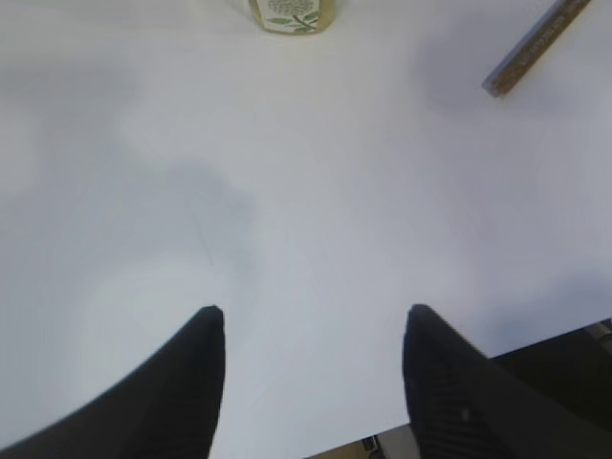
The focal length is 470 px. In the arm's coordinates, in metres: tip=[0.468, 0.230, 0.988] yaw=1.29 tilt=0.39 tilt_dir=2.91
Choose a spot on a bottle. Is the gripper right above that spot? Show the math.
Bottle: pixel (281, 16)
Spot straight below the gripper: (316, 266)
Gap right in the picture ≈ -0.023 m
Gap up in the picture ≈ 0.163 m
Picture right, in the arm's axes = (cos(yaw), sin(yaw)) = (cos(1.29), sin(1.29)) = (0.277, 0.961)
Picture up, in the arm's axes = (-sin(yaw), cos(yaw)) = (-0.961, 0.277)
Move = gap right × picture right + gap up × picture up = -0.023 × (0.277, 0.961) + 0.163 × (-0.961, 0.277) = (-0.163, 0.023) m
New position = tip + move = (0.468, 0.230) + (-0.163, 0.023) = (0.305, 0.253) m
Length of the move = √((-0.163)² + 0.023²) = 0.165 m
Lined up (within 0.02 m)? 0.165 ≥ 0.02, so no
